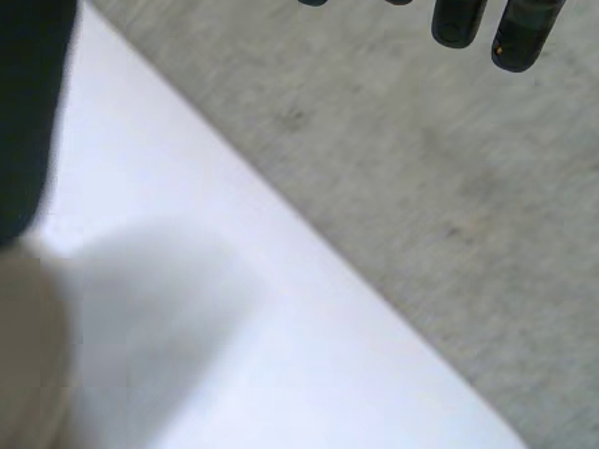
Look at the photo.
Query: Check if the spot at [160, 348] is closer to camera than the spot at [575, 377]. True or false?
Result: True
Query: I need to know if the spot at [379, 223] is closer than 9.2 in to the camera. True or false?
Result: False
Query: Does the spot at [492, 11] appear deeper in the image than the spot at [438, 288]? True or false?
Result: False
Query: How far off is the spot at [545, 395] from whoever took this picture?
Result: About 22.7 in
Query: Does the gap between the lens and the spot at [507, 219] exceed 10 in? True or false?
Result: True
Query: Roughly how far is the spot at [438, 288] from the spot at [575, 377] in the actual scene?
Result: About 6.6 in
